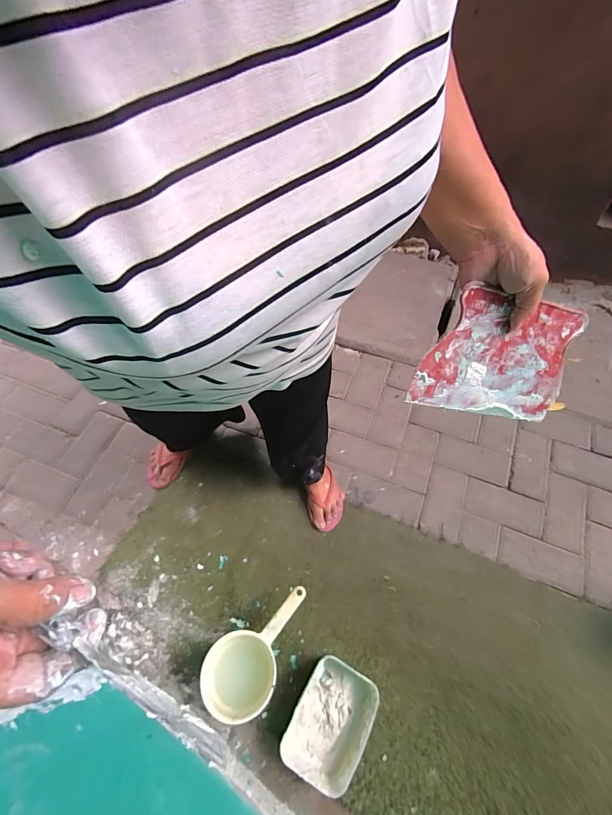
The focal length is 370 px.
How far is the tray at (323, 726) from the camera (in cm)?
77.2
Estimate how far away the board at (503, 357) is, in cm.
44.0
